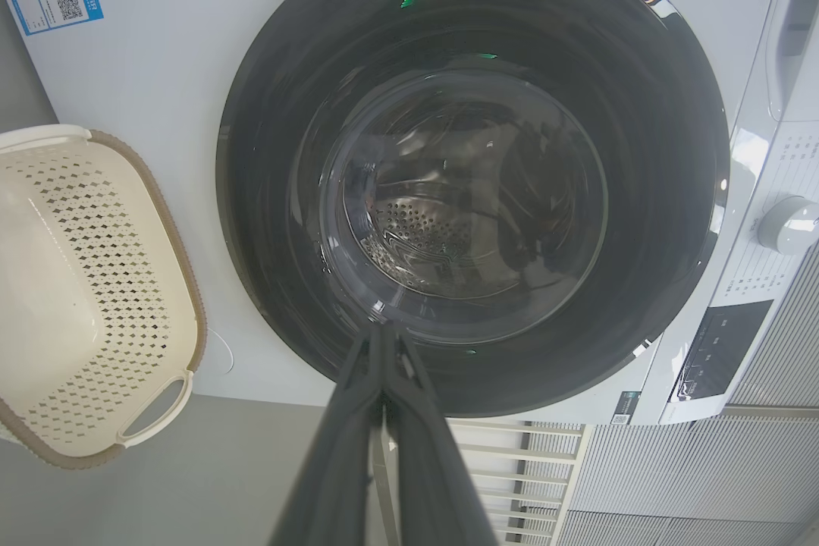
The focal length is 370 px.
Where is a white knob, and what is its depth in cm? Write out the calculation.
Location: (792, 224)
Endpoints: (779, 252), (802, 196)
Span in pixels = √((802 - 779)² + (252 - 196)²) = 61 px
Physical span ≈ 5.2 cm
Distance = focal length × physical span / span in pixels = 370 × 5.2 / 61 = 31.5 cm
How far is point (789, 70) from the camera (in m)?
0.263
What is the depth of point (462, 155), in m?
0.366
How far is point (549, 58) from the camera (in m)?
0.284
